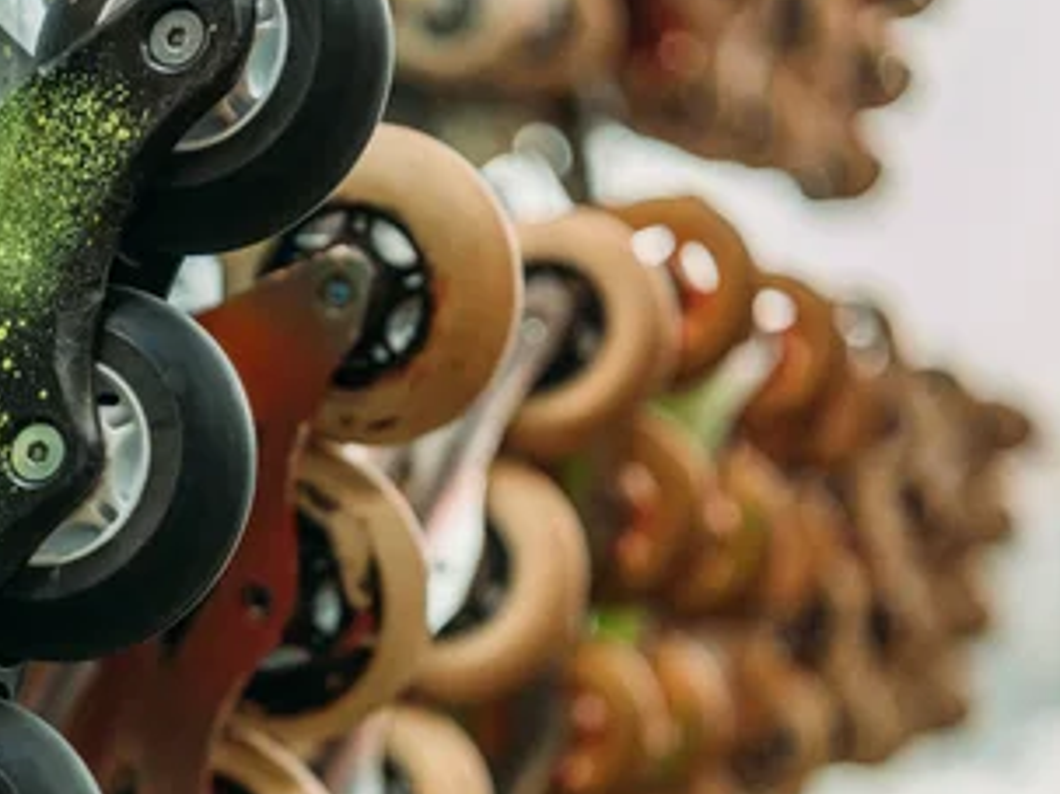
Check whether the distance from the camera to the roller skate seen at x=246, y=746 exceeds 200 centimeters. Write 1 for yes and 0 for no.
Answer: 0
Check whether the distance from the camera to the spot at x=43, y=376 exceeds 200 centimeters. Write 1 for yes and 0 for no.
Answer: 0
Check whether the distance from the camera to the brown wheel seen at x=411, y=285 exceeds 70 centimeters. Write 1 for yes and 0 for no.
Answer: 1
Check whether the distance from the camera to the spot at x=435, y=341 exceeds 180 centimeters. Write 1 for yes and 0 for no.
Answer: 0
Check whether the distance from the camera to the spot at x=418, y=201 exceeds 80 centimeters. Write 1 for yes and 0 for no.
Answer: 1
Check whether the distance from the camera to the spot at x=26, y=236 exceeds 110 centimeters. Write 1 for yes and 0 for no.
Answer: 0
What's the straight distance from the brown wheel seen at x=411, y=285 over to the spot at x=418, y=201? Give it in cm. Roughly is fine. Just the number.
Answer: 2
